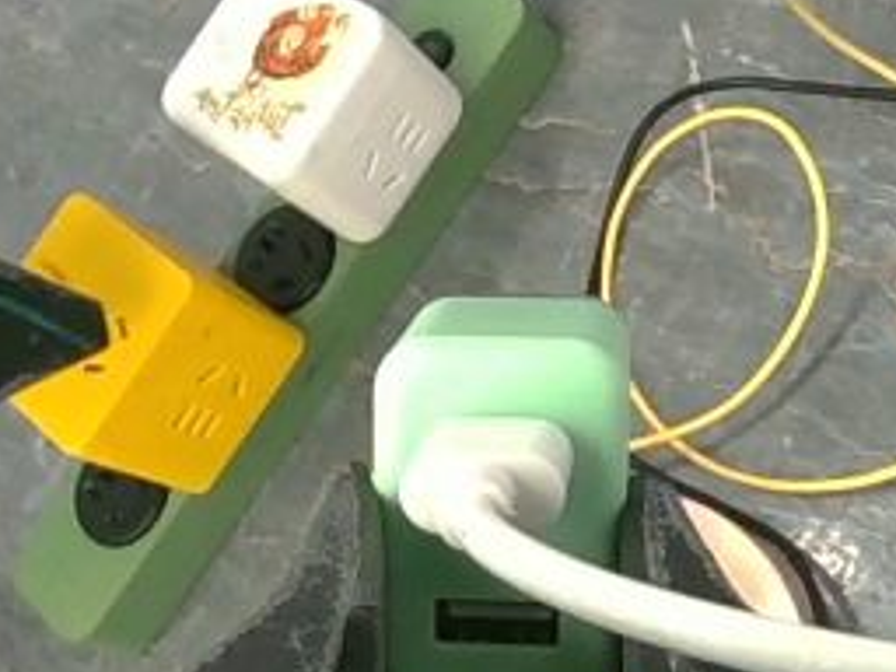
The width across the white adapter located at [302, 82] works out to 76 mm.
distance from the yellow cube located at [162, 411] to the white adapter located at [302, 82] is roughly 101 mm
